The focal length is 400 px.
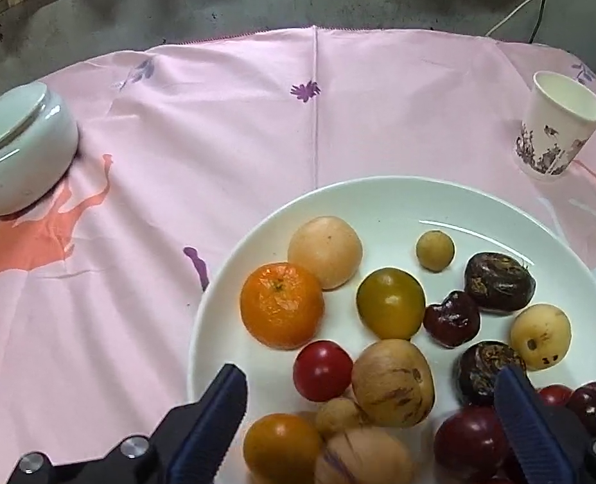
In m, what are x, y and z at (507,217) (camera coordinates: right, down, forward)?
(0.143, -0.018, 0.245)

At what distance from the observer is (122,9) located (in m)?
0.798

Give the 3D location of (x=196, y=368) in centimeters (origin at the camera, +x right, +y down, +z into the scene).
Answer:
(-5.3, 6.2, 18.8)

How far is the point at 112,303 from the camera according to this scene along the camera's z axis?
252 millimetres

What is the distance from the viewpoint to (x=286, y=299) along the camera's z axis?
0.200m

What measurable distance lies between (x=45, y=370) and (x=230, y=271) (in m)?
0.156

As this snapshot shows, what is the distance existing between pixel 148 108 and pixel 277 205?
8.09 inches

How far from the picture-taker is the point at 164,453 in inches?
3.01

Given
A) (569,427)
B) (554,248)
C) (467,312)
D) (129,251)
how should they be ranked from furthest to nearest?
(129,251)
(554,248)
(467,312)
(569,427)

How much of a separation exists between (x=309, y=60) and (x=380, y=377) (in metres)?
0.367

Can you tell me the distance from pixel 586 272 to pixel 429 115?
0.709ft

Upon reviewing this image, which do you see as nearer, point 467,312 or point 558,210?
point 467,312

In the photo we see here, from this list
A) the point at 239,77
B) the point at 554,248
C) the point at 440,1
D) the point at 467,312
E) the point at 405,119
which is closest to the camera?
the point at 467,312

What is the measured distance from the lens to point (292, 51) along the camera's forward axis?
43.2cm

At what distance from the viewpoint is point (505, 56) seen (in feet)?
1.402

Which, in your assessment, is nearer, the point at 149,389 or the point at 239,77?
the point at 149,389

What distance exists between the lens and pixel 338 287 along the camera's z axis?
24.3 centimetres

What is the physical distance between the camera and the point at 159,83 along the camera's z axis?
0.415 m

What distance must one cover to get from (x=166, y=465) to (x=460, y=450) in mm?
137

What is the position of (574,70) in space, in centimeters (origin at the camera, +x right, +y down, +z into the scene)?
(37.3, -25.2, 41.6)

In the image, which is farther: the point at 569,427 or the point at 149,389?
the point at 149,389

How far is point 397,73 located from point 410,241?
23.7 centimetres

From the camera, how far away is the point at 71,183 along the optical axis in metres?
0.331
